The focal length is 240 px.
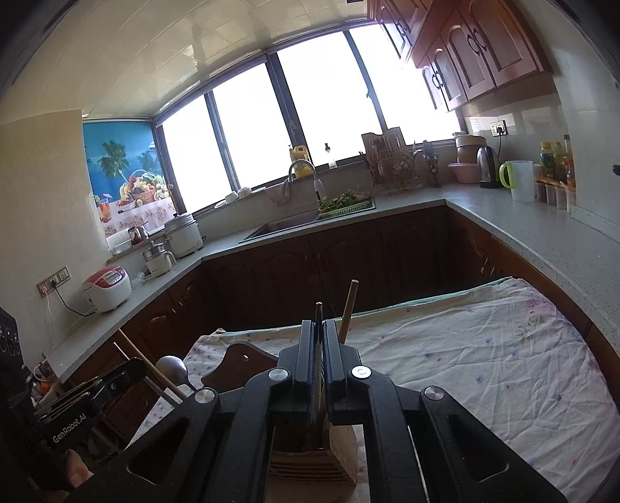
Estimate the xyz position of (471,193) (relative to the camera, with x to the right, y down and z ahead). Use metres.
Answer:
(0.760, -0.351, 0.945)

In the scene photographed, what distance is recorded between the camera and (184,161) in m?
1.919

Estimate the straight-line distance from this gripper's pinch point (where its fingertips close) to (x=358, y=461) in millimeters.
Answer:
211

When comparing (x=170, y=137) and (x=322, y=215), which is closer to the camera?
(x=322, y=215)

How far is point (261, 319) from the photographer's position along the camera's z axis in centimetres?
148.3

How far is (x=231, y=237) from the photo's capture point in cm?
165.7

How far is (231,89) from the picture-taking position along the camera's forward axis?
159.0 cm

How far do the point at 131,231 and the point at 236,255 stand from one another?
3.134 feet

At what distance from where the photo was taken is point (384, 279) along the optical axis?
47.93 inches

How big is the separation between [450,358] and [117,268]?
1465 millimetres

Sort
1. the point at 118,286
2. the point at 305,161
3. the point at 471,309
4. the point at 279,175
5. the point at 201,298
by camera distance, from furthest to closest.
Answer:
1. the point at 279,175
2. the point at 305,161
3. the point at 201,298
4. the point at 118,286
5. the point at 471,309

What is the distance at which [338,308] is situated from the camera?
1.343 metres

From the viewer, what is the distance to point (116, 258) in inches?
48.23

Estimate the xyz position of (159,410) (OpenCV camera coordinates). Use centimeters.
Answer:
(-31.0, 28.9, 33.4)

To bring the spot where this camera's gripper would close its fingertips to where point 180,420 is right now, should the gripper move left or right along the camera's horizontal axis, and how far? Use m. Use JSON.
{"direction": "left", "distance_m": 0.042}

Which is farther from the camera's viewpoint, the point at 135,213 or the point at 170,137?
the point at 170,137

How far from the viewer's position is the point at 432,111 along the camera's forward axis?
1272 mm

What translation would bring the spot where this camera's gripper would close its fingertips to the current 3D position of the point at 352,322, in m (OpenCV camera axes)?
(0.071, 0.073, 0.315)

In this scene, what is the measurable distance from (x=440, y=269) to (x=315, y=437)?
117.1 centimetres

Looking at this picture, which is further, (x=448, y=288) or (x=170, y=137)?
(x=170, y=137)

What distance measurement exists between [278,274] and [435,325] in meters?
1.040

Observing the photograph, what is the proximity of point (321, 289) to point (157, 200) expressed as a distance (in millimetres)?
1717

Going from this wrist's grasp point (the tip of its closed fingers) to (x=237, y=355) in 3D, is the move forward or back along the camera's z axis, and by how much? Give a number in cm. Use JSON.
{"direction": "forward", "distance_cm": 6.2}

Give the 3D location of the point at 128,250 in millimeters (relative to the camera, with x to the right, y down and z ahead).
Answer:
(-1336, -112, 1331)

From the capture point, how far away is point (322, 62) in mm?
1382

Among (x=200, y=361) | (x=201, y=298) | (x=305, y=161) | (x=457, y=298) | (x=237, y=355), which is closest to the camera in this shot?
(x=237, y=355)

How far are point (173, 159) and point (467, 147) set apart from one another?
8.187ft
